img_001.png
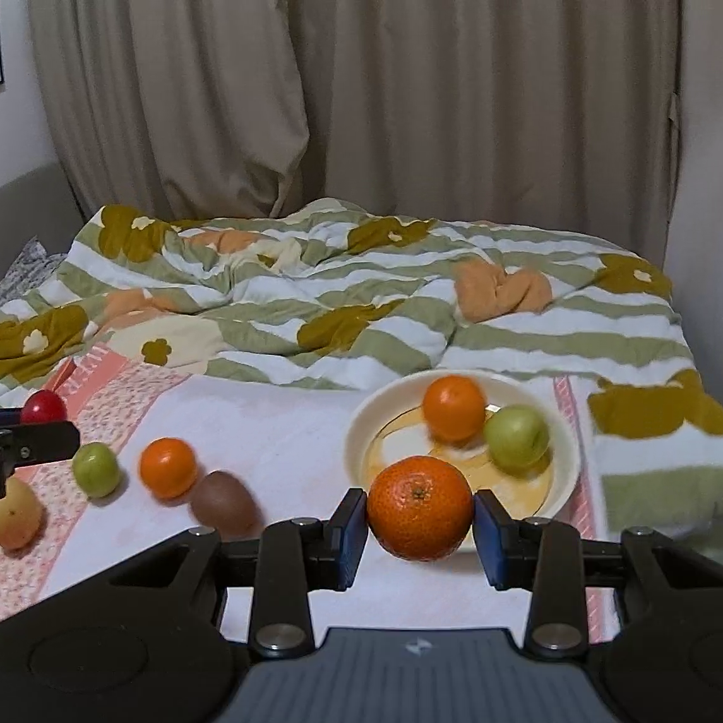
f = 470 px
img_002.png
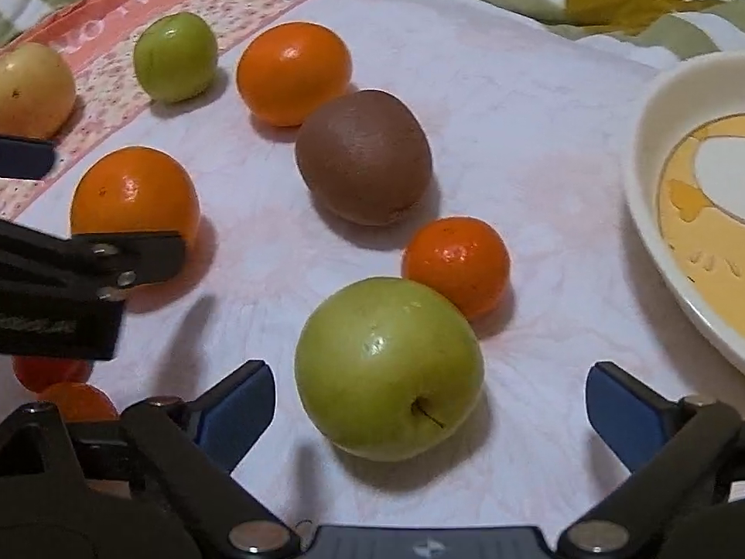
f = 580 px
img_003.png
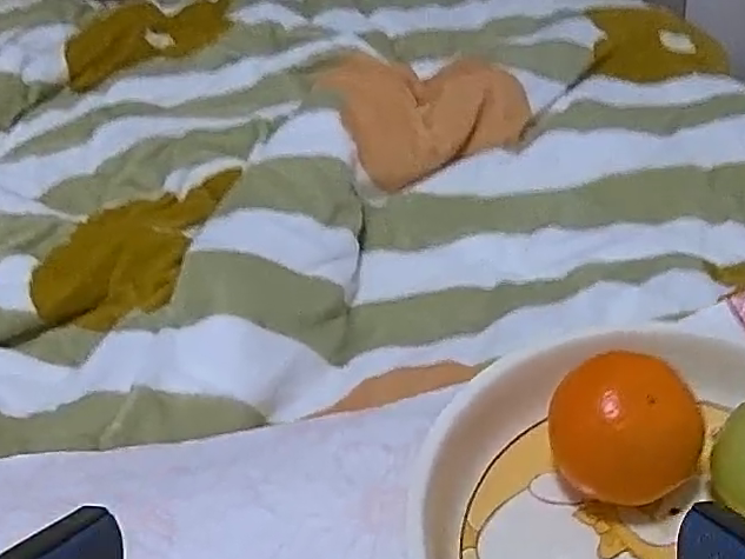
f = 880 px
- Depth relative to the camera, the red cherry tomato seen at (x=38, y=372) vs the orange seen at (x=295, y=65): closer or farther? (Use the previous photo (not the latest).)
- closer
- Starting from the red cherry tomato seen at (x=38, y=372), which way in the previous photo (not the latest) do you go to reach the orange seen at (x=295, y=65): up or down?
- up
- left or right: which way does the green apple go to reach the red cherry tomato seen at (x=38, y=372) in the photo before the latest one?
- left
